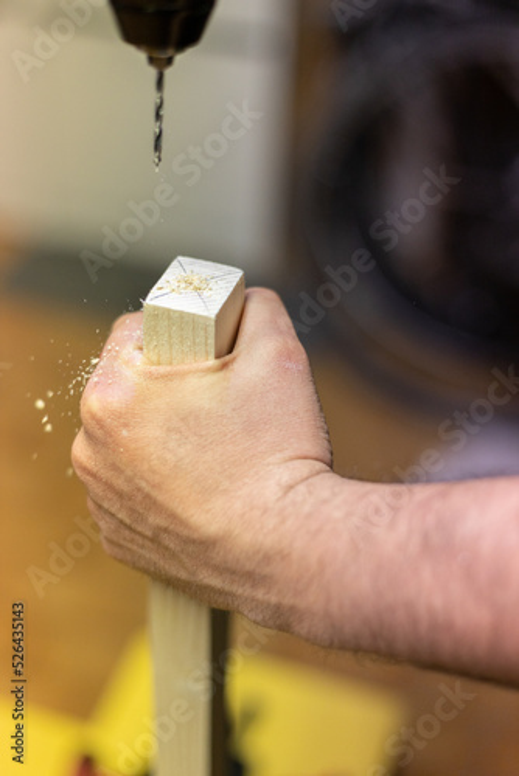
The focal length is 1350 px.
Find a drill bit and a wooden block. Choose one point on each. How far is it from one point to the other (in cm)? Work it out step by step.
Drill bit: pixel (159, 117), depth: about 47.1 cm
Wooden block: pixel (193, 312), depth: about 48.1 cm
Difference in the image plane: about 6.9 cm
Depth difference = 48.1 - 47.1 = 1.0 cm
Distance = sqrt(difference in the image plane^2 + depth difference^2) = sqrt(6.9^2 + 1.0^2) = 7.0 cm
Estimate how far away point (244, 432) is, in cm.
47.8
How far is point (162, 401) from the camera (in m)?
0.48
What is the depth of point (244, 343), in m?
0.50
